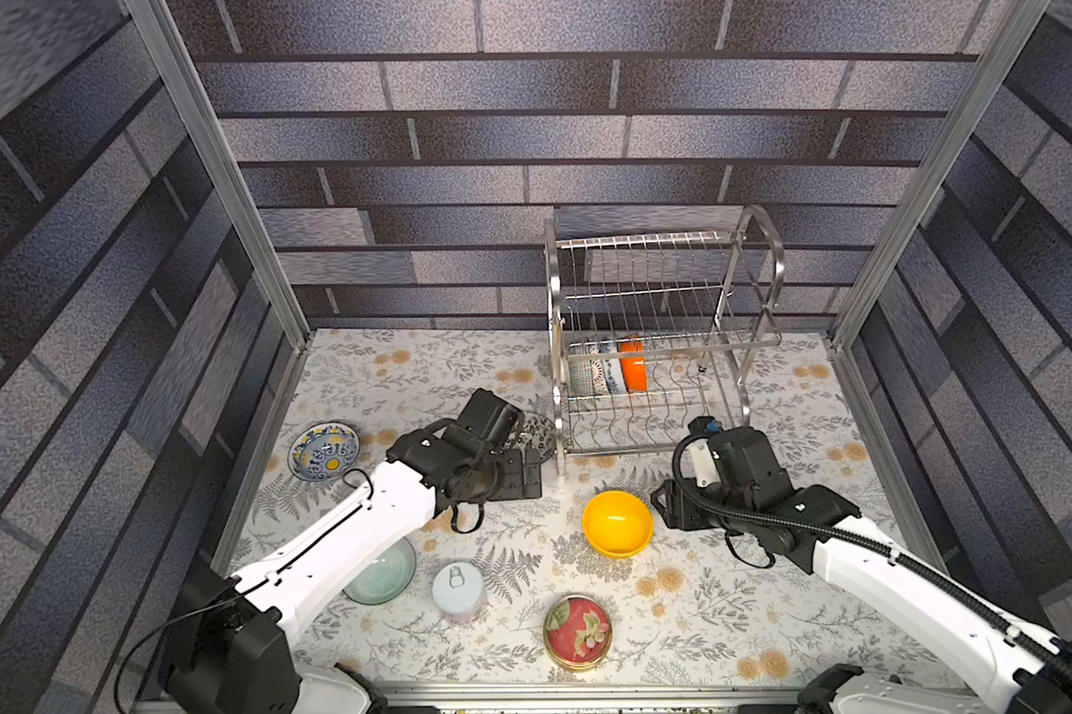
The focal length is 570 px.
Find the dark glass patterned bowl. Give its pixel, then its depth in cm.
(583, 370), 100.6 cm
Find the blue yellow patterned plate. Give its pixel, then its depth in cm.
(324, 453), 102.8 cm
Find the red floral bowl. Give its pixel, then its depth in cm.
(578, 631), 80.6 cm
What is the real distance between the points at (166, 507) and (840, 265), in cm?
127.1
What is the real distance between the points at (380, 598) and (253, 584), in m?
0.418
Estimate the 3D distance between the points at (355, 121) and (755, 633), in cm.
101.3
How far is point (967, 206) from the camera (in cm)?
91.0
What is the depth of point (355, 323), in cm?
125.2
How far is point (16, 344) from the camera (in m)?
0.592
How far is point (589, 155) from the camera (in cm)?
97.0
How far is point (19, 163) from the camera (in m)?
0.589
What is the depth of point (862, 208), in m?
1.053
